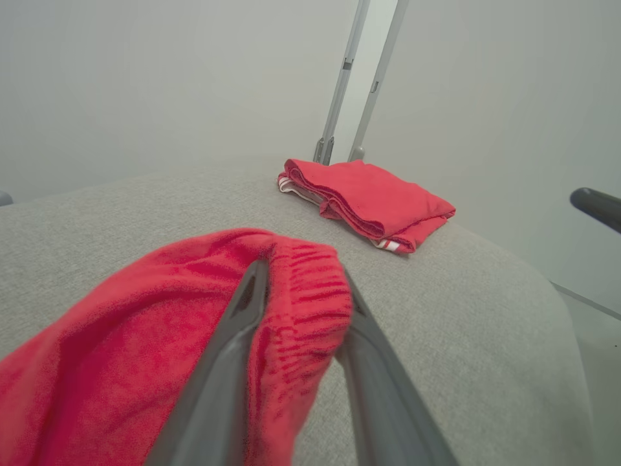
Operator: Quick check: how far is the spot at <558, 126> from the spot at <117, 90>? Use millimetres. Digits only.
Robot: 936
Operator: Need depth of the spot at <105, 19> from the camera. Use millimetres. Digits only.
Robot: 484
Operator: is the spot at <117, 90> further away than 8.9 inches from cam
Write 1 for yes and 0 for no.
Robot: 1
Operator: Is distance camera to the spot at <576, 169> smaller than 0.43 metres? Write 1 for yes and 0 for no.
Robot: 0
